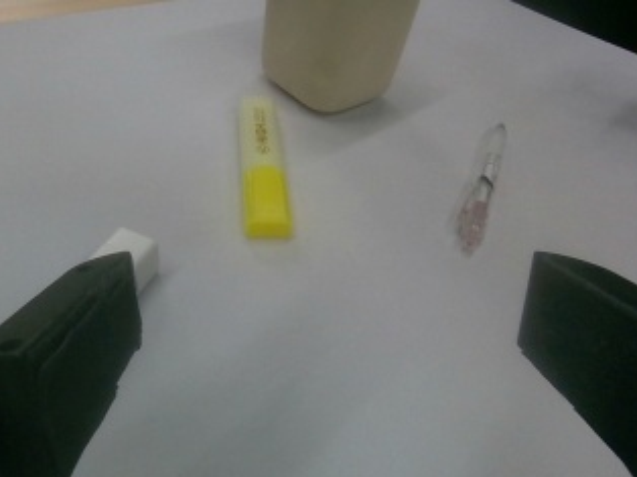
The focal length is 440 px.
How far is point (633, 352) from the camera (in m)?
0.07
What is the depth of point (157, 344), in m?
0.18
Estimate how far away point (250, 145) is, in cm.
25.6
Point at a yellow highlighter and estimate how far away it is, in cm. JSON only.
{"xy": [266, 218], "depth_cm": 21.8}
